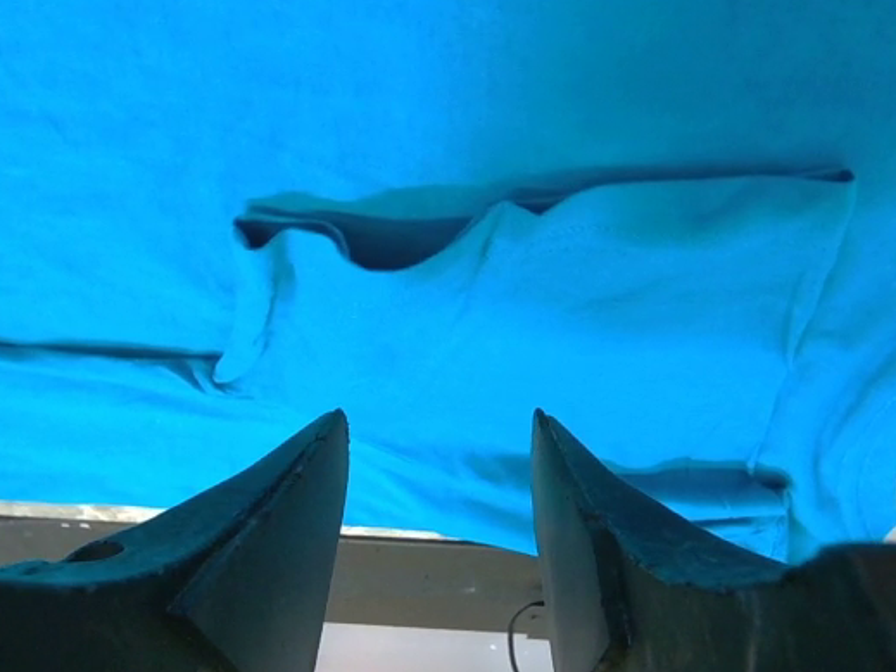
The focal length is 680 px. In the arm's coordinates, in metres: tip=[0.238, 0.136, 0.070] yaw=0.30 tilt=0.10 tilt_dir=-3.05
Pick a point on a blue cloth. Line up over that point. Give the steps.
Blue cloth: pixel (104, 92)
Where the gripper would land: (460, 269)
Gap right in the picture ≈ -0.085 m
Gap up in the picture ≈ 0.044 m
Picture right, in the arm's axes = (cos(yaw), sin(yaw)) = (cos(0.30), sin(0.30)) = (0.955, 0.296)
Picture up, in the arm's axes = (-sin(yaw), cos(yaw)) = (-0.296, 0.955)
Move = gap right × picture right + gap up × picture up = -0.085 × (0.955, 0.296) + 0.044 × (-0.296, 0.955) = (-0.094, 0.017) m
Goal = tip + move = (0.238, 0.136) + (-0.094, 0.017) = (0.144, 0.153) m
Distance to move = √((-0.094)² + 0.017²) = 0.096 m
Already lined up (within 0.02 m)? 0.096 ≥ 0.02, so no
